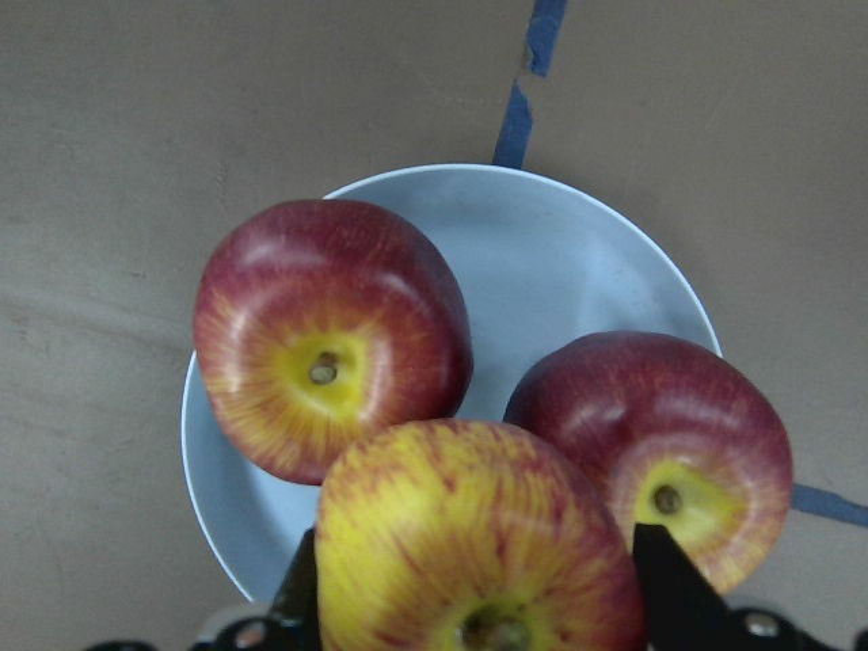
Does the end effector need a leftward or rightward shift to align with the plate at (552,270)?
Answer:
right
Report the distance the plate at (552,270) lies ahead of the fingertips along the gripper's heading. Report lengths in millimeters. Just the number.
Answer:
56
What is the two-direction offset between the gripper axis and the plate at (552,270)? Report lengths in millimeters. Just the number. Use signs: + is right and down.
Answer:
[26, -72]
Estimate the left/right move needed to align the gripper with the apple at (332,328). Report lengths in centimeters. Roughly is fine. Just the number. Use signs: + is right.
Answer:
-4
